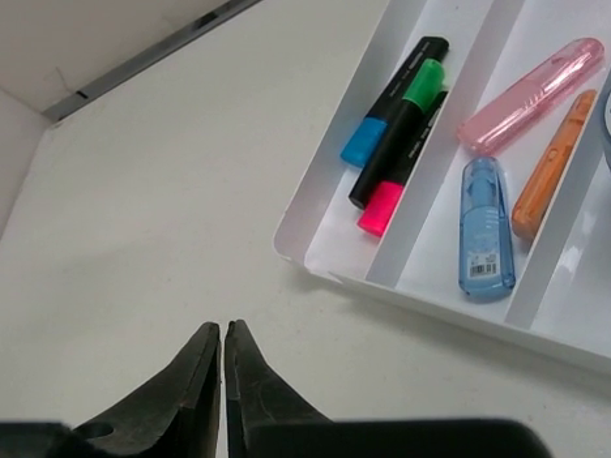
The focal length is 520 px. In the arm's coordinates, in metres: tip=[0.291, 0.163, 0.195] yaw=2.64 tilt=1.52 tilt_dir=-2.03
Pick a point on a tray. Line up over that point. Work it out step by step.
Tray: at (449, 311)
Where the gripper would land: (460, 455)
Gap right in the image ≈ 0.023 m, after correcting for the viewing angle (in raw pixels, the point is left of the landing spot)
Gap up in the image ≈ 0.060 m
Image right, in the arm's axes = (cos(yaw), sin(yaw)) = (cos(2.64), sin(2.64)) = (-0.877, 0.481)
Image up, in the arm's axes = (-sin(yaw), cos(yaw)) = (-0.481, -0.877)
Move = gap right · image right + gap up · image up = 0.023 · (-0.877, 0.481) + 0.060 · (-0.481, -0.877) = (-0.049, -0.042) m
New position = tip + move = (0.291, 0.163) + (-0.049, -0.042) = (0.242, 0.121) m
Length of the move = √((-0.049)² + (-0.042)²) = 0.065 m
Already lined up (within 0.02 m)? 0.065 ≥ 0.02, so no
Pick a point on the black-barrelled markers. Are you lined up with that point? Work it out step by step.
Black-barrelled markers: at (396, 131)
Where the gripper would land: (460, 455)
Gap right in the image ≈ 0.024 m, after correcting for the viewing angle (in raw pixels, the point is left of the landing spot)
Gap up in the image ≈ 0.190 m
Image right, in the arm's axes = (cos(yaw), sin(yaw)) = (cos(2.64), sin(2.64)) = (-0.877, 0.481)
Image up, in the arm's axes = (-sin(yaw), cos(yaw)) = (-0.481, -0.877)
Move = gap right · image right + gap up · image up = 0.024 · (-0.877, 0.481) + 0.190 · (-0.481, -0.877) = (-0.112, -0.155) m
New position = tip + move = (0.291, 0.163) + (-0.112, -0.155) = (0.179, 0.008) m
Length of the move = √((-0.112)² + (-0.155)²) = 0.191 m
Lined up (within 0.02 m)? 0.191 ≥ 0.02, so no
